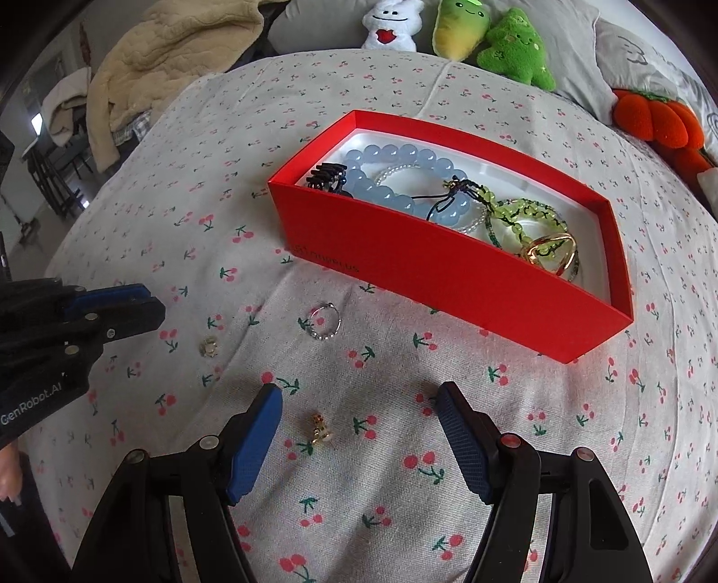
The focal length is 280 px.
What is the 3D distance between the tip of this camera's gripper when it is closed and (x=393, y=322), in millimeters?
37

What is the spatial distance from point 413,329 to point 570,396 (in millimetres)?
93

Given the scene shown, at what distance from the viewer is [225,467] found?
0.208 ft

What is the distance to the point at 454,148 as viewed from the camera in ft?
0.459

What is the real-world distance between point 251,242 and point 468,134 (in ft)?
0.483

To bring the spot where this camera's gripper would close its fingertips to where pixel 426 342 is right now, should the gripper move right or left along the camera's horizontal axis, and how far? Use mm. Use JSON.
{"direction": "right", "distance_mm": 30}

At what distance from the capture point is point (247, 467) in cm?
7.2

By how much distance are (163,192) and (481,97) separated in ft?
1.208

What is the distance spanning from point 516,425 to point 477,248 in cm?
8.2

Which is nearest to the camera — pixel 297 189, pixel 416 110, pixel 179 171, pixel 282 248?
pixel 297 189

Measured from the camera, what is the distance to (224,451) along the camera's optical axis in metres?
0.068

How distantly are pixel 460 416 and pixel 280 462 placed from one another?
0.078 metres

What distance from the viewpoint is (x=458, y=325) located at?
13.2cm

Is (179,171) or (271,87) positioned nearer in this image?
(179,171)

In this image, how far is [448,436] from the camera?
0.097 m

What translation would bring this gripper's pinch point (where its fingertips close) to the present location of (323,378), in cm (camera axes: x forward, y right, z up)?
(-0.3, -1.8, 0.7)

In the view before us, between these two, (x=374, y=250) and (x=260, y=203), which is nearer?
(x=374, y=250)

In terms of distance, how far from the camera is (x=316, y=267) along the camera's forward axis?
0.501 feet

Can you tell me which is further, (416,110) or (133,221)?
(416,110)

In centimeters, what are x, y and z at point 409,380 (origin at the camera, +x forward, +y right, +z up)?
(12.1, 2.2, -2.9)

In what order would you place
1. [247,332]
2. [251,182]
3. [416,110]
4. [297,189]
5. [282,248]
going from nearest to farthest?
[297,189], [247,332], [282,248], [251,182], [416,110]

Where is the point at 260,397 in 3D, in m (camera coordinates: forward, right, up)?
(0.100, -0.039, -0.032)

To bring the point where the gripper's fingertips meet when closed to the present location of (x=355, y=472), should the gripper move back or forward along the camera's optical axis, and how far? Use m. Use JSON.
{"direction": "back", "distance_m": 0.025}

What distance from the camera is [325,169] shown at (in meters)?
0.118

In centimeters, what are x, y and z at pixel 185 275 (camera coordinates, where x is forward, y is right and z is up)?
(14.8, -11.1, 2.6)

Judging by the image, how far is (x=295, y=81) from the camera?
0.283 m

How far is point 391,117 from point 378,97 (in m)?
0.177
